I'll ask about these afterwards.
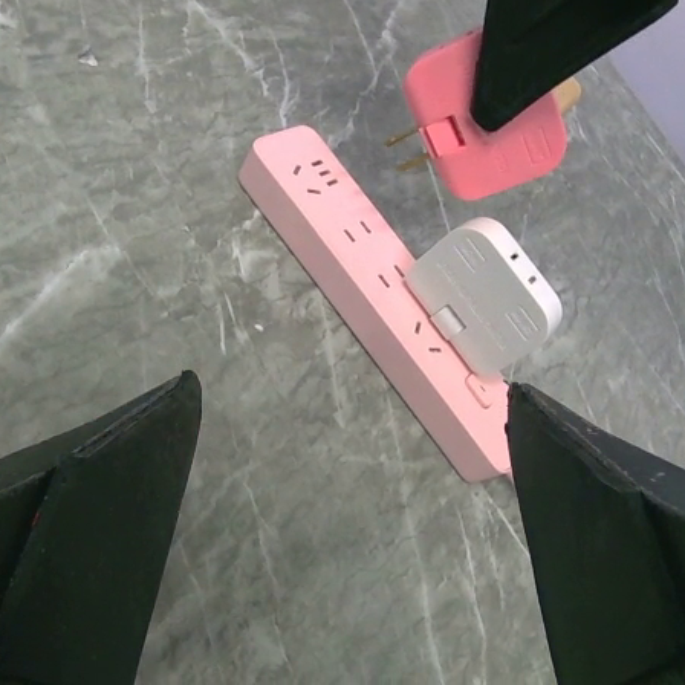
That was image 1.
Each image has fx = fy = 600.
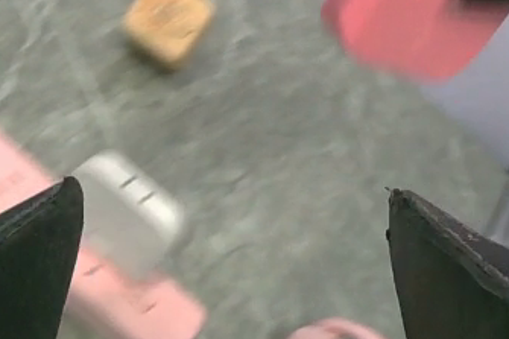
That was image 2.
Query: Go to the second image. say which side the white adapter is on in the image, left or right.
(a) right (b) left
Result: (b) left
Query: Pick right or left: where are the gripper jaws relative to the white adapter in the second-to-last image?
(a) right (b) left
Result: (b) left
